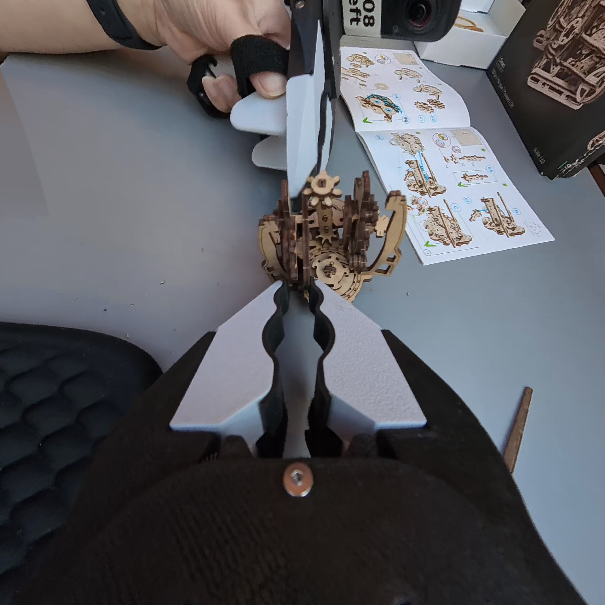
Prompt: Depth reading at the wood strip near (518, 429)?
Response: 154 millimeters

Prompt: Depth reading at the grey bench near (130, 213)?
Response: 177 millimeters

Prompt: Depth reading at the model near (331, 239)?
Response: 147 millimeters

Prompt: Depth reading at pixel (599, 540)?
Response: 139 millimeters

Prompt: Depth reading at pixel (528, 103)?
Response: 280 millimeters

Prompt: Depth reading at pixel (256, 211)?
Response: 194 millimeters

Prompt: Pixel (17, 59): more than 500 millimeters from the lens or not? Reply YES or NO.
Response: NO

